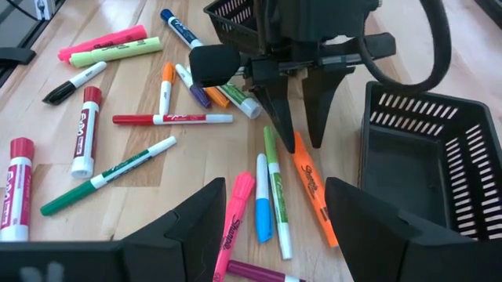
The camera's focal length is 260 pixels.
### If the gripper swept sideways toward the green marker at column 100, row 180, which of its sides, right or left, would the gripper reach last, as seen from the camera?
left

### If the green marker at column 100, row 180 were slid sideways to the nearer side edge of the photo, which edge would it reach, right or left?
left

